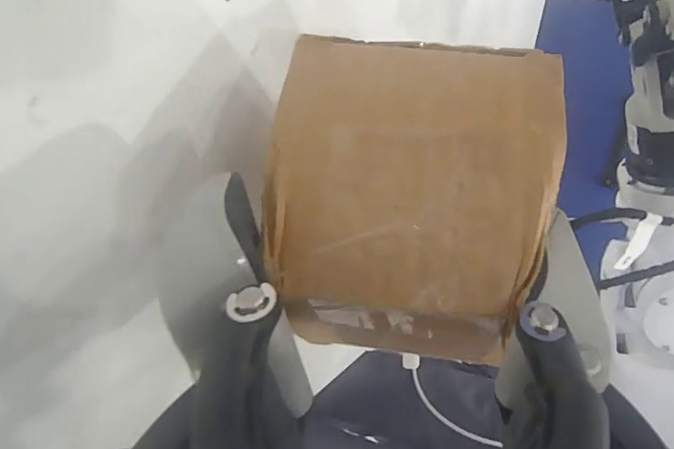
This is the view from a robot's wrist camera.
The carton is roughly 74 millimetres across.
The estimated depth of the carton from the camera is 110 millimetres.
